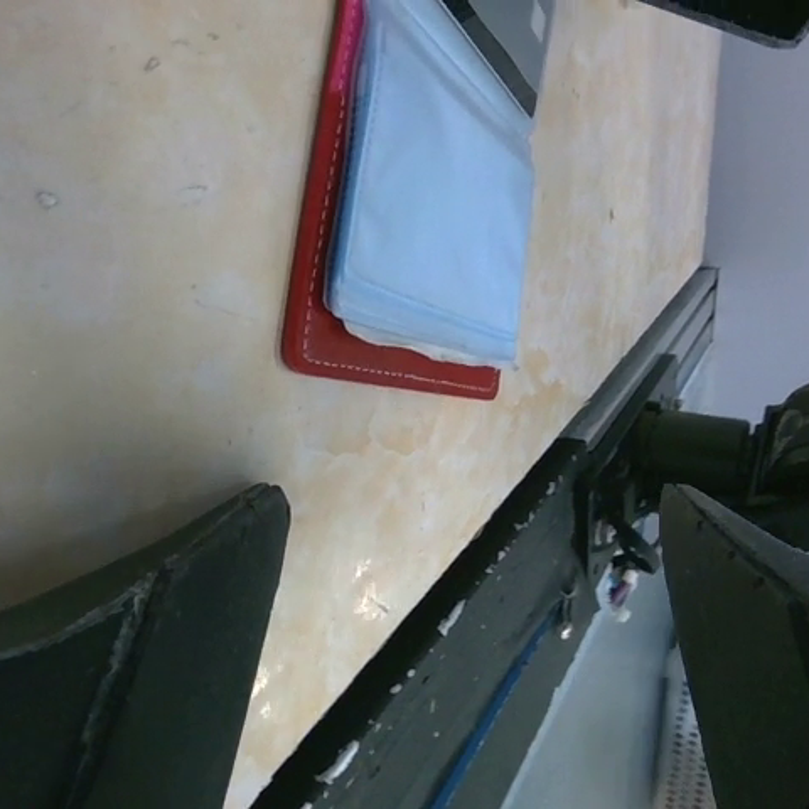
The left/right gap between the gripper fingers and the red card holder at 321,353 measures 3.1 cm to the left.
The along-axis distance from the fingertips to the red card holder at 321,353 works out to 2.8 cm.
